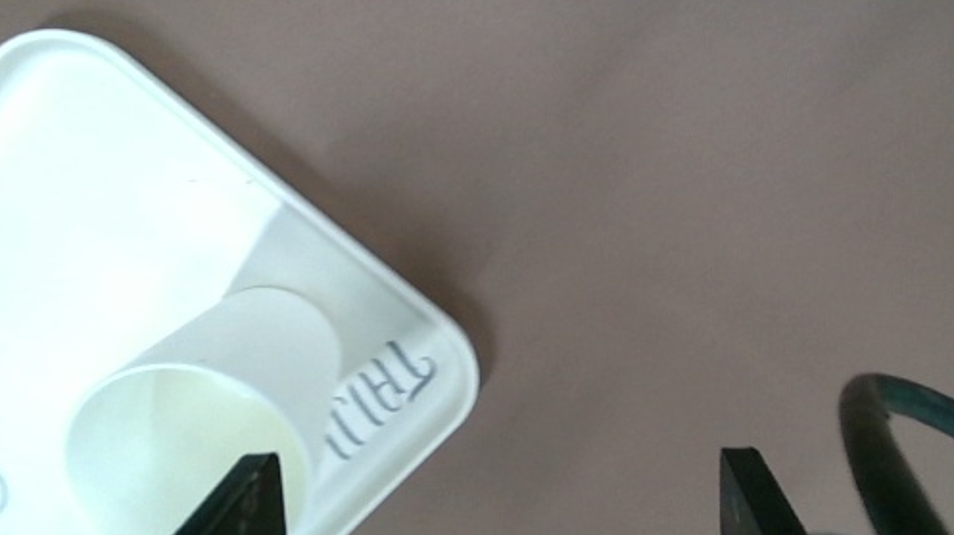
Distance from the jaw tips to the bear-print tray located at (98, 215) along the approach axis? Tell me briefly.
0.130 meters in the pointing direction.
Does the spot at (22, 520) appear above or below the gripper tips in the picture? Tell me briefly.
In the picture, the spot at (22, 520) is below the gripper tips.
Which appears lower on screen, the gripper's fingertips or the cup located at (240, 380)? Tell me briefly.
In the frame, the gripper's fingertips appear lower than the cup located at (240, 380).
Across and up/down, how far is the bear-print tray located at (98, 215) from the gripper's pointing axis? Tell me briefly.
The gripper should go 0.164 meters left and 0.035 meters up.
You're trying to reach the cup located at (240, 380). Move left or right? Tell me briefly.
It's left for the cup located at (240, 380).
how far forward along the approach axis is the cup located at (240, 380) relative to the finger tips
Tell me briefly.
About 0.056 meters along the axis.
